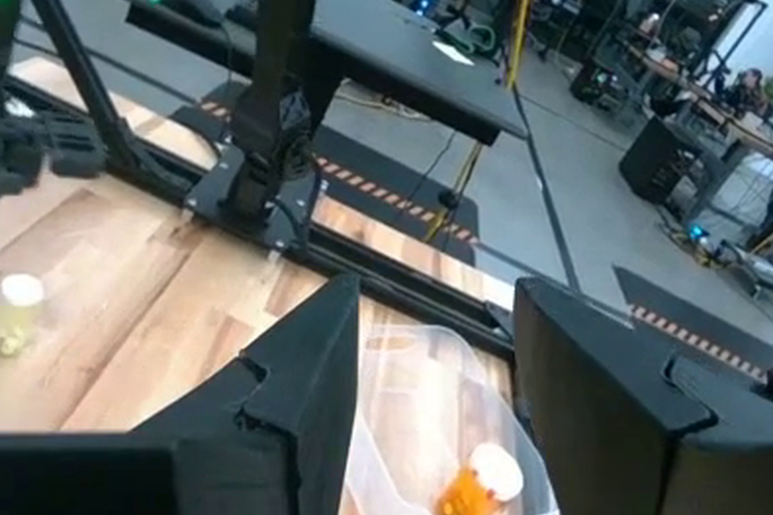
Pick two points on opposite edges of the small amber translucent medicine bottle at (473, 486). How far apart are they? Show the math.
True size ≈ 4.2 cm
Edges: (456, 474), (501, 505)
Size in the image = √((501 − 456)² + (505 − 474)²) = 55 px
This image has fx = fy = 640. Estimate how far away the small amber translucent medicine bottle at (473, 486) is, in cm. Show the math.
Depth = focal length × true size / size in the image = 640 × 4.2 / 55 = 48.9 cm
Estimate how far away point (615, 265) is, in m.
3.56
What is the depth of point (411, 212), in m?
2.86
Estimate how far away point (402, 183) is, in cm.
307.2
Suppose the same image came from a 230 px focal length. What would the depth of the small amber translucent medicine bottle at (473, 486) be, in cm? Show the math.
Depth = focal length × true size / size in the image = 230 × 4.2 / 55 = 17.6 cm
